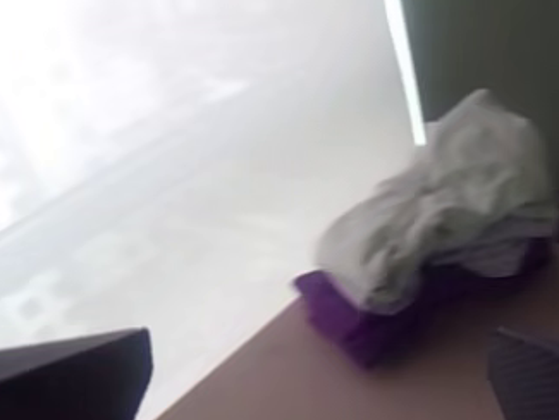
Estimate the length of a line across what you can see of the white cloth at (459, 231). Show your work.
Physical size ~ 16.3 cm
Edges: (402, 174), (504, 276)
Size in pixels = sqrt((504 - 402)**2 + (276 - 174)**2) = 144 px
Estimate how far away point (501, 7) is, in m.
1.37
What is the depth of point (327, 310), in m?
0.67
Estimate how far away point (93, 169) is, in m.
0.71
